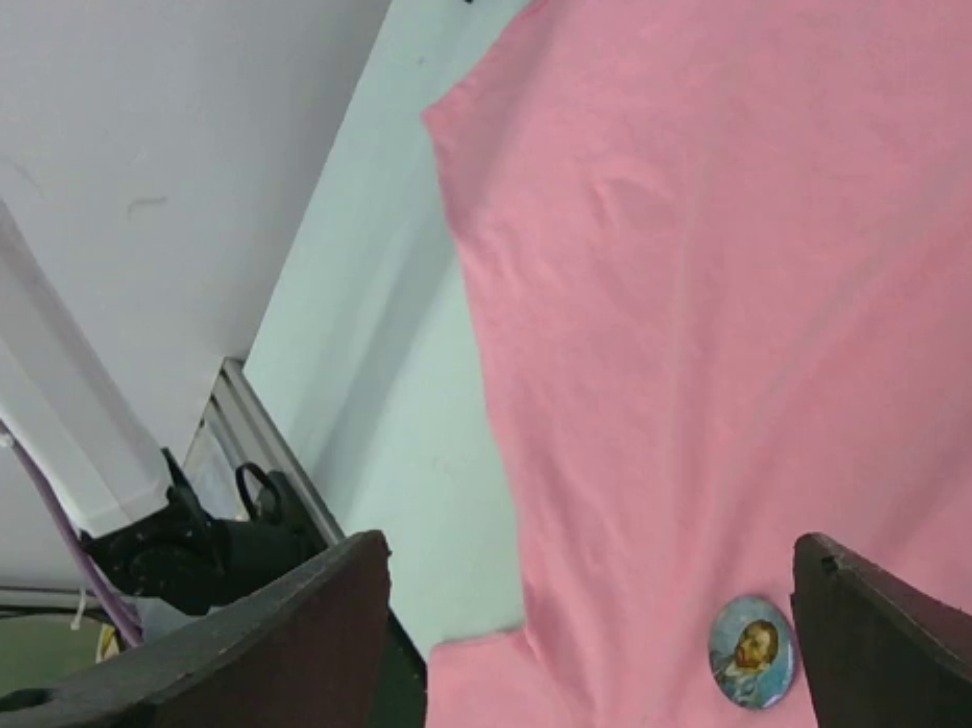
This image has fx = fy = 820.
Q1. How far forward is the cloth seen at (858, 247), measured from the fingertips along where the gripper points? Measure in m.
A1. In the gripper's forward direction, the gap from the tips to the cloth seen at (858, 247) measures 0.186 m.

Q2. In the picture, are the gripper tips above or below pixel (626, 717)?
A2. The gripper tips appear above pixel (626, 717) in the picture.

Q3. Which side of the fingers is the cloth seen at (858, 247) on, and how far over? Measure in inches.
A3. Lining my fingers up with the cloth seen at (858, 247) takes a sideways move of 4.2 in to the right.

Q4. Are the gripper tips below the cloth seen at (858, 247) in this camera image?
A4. Yes.

